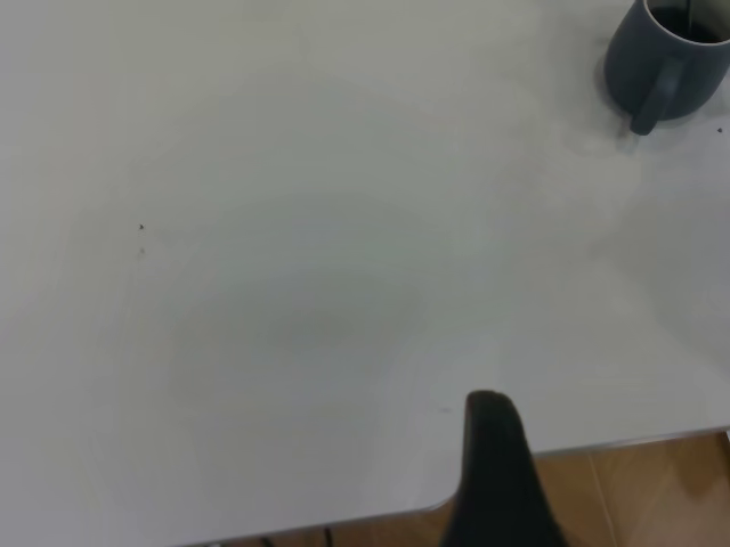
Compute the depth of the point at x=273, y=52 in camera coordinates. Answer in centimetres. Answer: Close to 61.6 cm.
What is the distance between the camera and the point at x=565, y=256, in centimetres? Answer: I'd say 52.9 cm.
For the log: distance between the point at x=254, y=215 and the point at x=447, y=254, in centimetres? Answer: Approximately 15.2 cm.
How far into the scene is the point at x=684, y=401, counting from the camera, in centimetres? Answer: Estimated at 48.1 cm.
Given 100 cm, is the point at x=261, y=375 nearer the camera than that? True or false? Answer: true
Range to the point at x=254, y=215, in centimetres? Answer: 54.3 cm, roughly.
